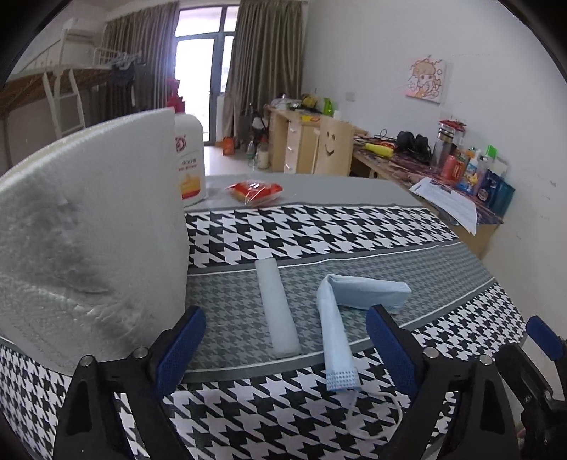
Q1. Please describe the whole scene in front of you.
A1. A table with a black, white and grey patterned cover holds a large white foam piece, a pale strip, a folded pale-blue item and a shiny red packet. Behind it is a room with a cluttered desk, a wooden chair, long curtains beside a glass door, and part of a bunk bed. A cartoon picture hangs on the white wall to the right.

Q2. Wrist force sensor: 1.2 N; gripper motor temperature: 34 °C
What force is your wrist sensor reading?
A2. 1.2 N

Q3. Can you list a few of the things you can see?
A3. Foam box, pale strip, folded pale-blue item, red packet, curtains, chair

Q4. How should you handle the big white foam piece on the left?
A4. Grip it gently so it doesn't dent

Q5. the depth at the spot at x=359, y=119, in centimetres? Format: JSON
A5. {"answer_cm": 157.3}

